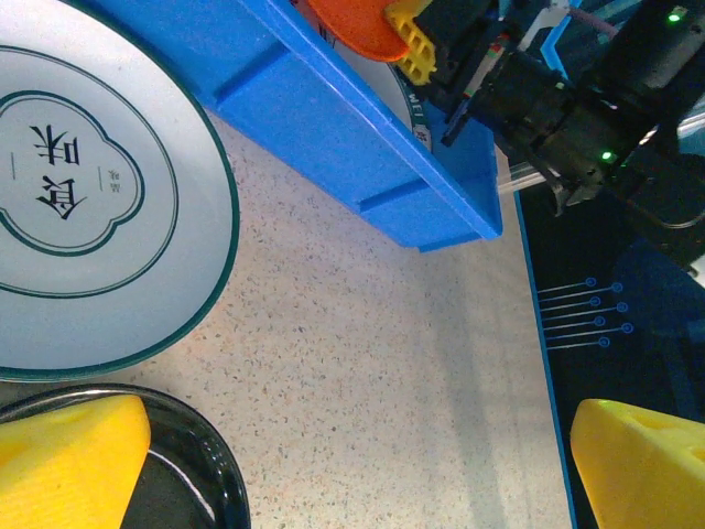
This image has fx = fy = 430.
<question>To put the glossy black plate at (193, 475) dead centre, is aiming the camera a bit more to the left the correct fix?</question>
<answer>yes</answer>
<question>Which border of the frame, left or right, lies nearest the glossy black plate at (193, 475)?</question>
<answer>left</answer>
<question>If you were moving the white green-rimmed plate at (89, 198) instead, would you move it right or left, as the camera sees it, to put it dead centre?</question>
<answer>right</answer>
